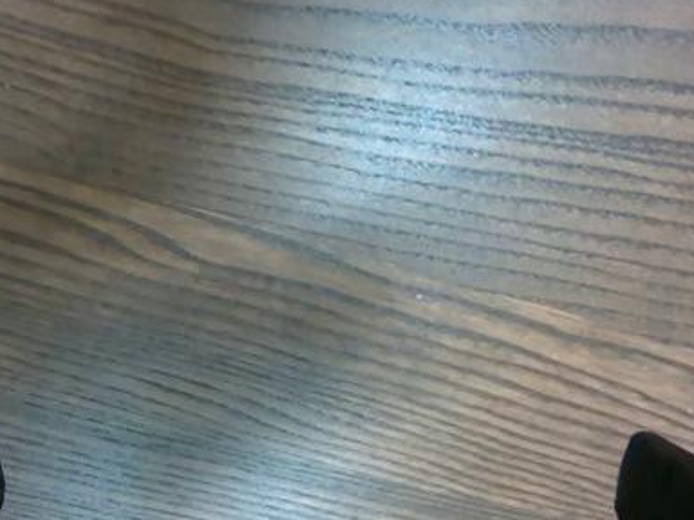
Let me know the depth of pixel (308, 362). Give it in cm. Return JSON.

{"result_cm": 19}

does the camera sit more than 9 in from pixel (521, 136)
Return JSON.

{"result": false}

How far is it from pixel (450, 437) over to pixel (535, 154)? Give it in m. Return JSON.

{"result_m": 0.10}

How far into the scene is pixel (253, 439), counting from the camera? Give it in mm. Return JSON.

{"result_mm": 193}

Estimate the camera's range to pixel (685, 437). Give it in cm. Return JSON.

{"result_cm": 22}

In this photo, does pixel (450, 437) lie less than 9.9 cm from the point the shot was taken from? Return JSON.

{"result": false}

